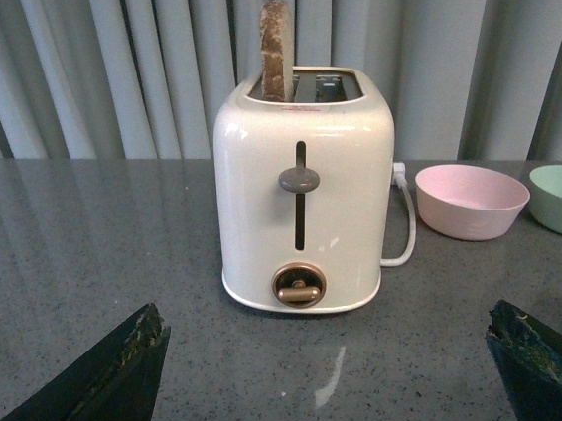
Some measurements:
If you stretched a string from the surface at <211, 303> straight to the surface at <159, 141>, how long would it be? Reply in plain English.

Somewhere around 37.7 centimetres.

If you stretched a string from the surface at <10, 185> straight to the surface at <449, 275>, how long would it be? Reply in plain English.

Somewhere around 57.9 centimetres.

If you stretched a string from the surface at <470, 249> straight to the surface at <543, 110>, how long would it be? Reply in plain English.

Somewhere around 36.4 centimetres.

nearer the camera? the surface at <449, 275> or the surface at <172, 132>
Reply in plain English.

It looks like the surface at <449, 275> is nearer.

Distance of the surface at <211, 303> from the lens? Reply in plain English.

Looks like 33.1 centimetres.

Is the surface at <470, 249> nearer the camera than the surface at <159, 141> is? (Y/N)

Y.

